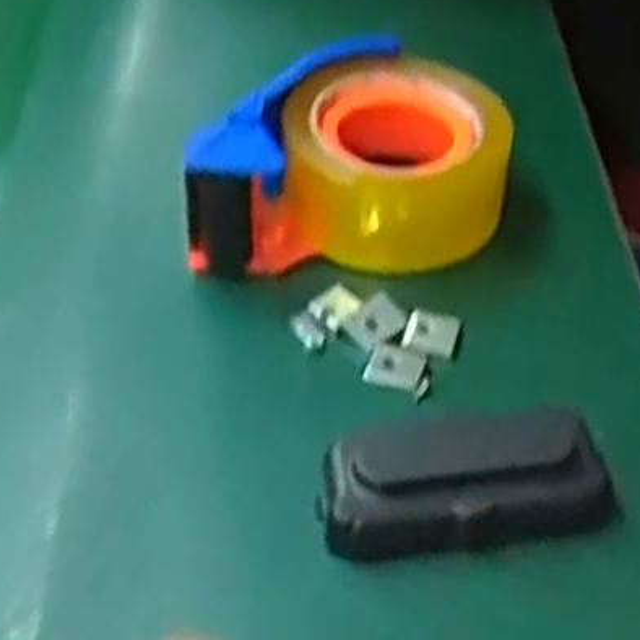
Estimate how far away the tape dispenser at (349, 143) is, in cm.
58.8
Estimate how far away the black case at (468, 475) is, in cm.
46.5
